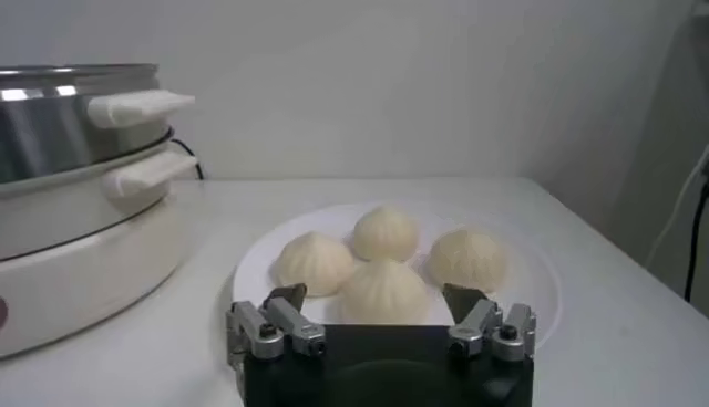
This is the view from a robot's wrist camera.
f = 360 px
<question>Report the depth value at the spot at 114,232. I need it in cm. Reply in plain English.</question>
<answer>The spot at 114,232 is at a depth of 32.5 cm.</answer>
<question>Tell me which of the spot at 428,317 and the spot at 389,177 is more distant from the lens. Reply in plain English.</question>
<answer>Measured from the camera, the farther of the spot at 428,317 and the spot at 389,177 is the spot at 389,177.</answer>
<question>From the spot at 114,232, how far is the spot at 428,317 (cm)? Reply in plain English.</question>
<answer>Between the spot at 114,232 and the spot at 428,317, the distance is 29.6 cm.</answer>
